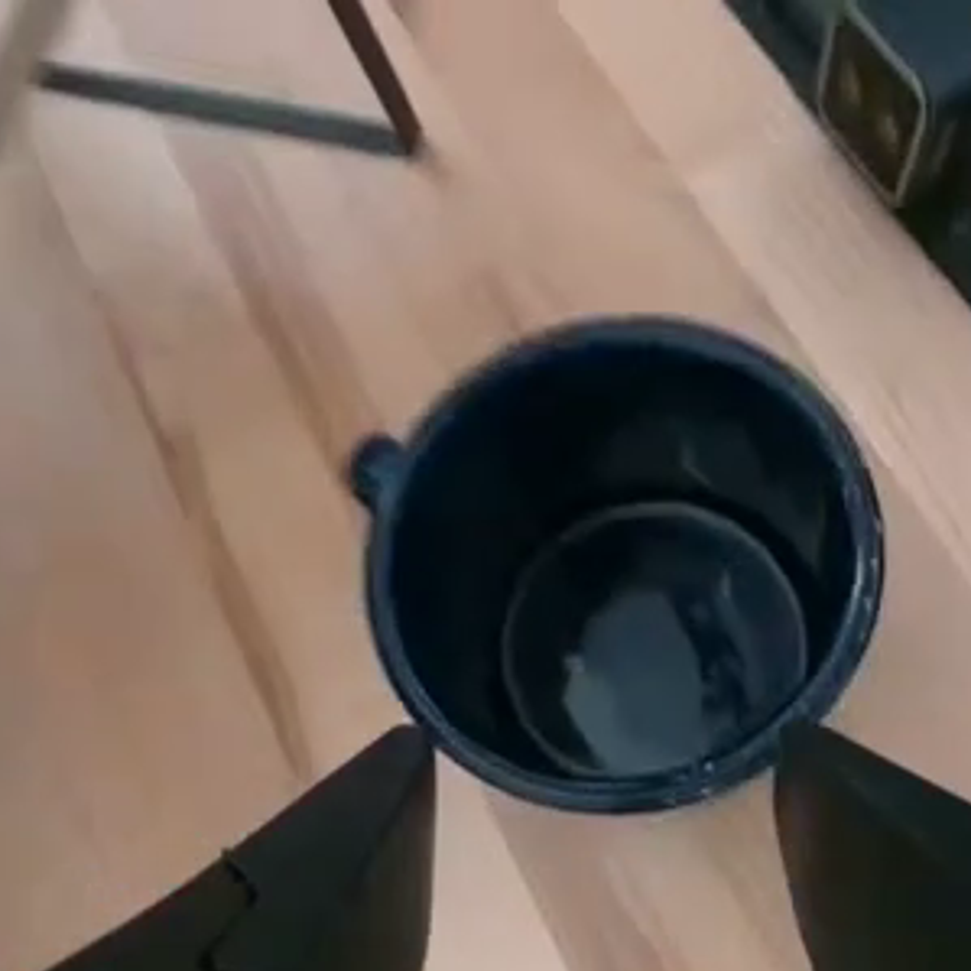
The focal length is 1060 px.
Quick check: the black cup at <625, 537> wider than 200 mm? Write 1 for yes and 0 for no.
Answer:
0
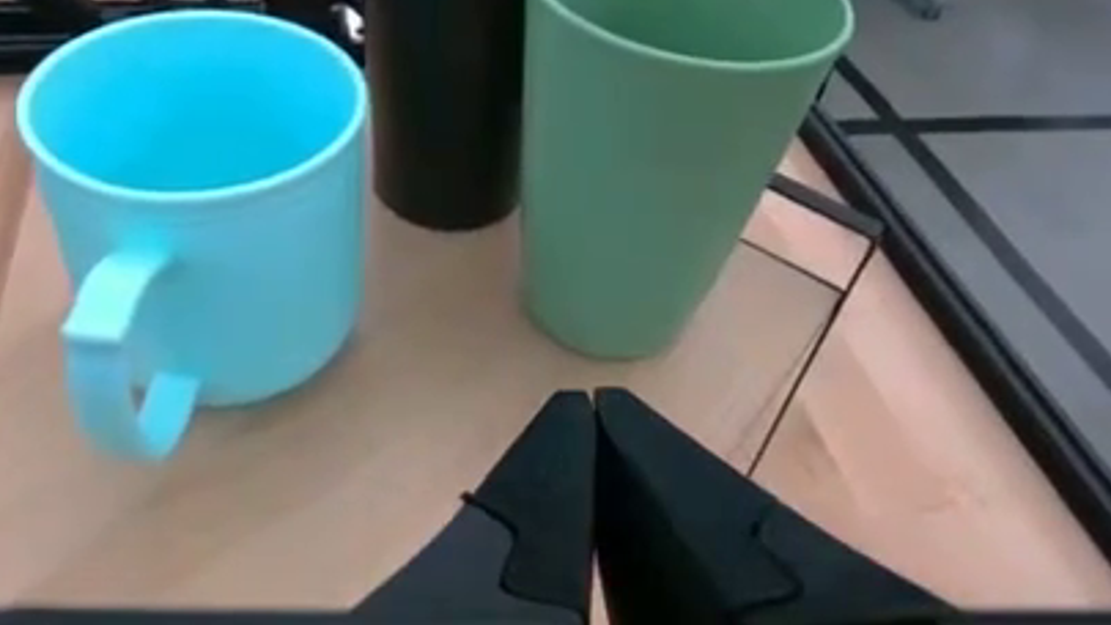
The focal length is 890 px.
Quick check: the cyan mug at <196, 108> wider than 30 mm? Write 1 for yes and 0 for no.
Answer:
1
